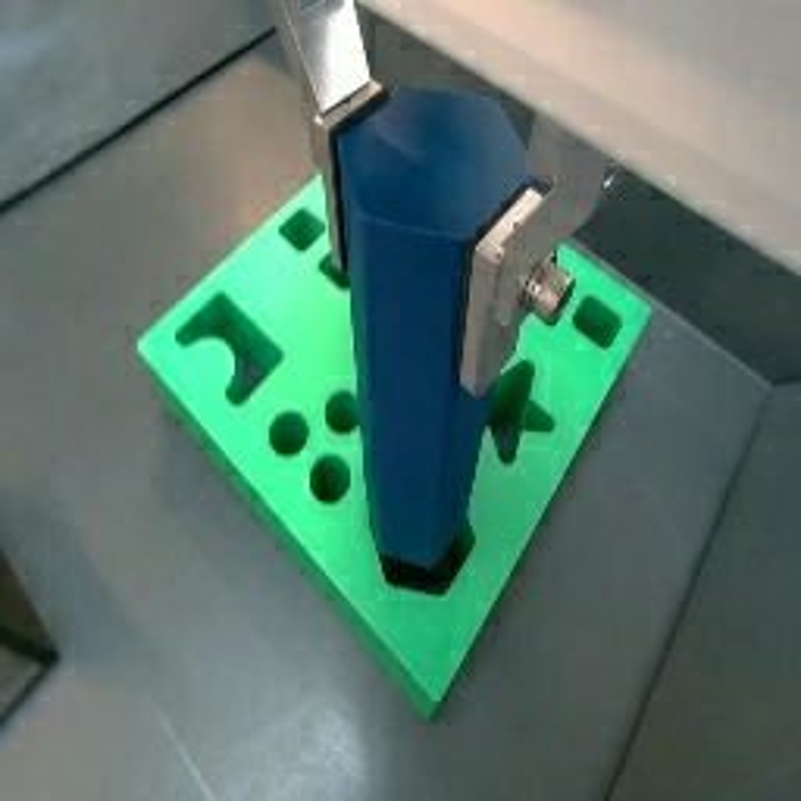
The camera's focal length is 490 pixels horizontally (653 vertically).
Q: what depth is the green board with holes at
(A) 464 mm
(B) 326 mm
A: (B)
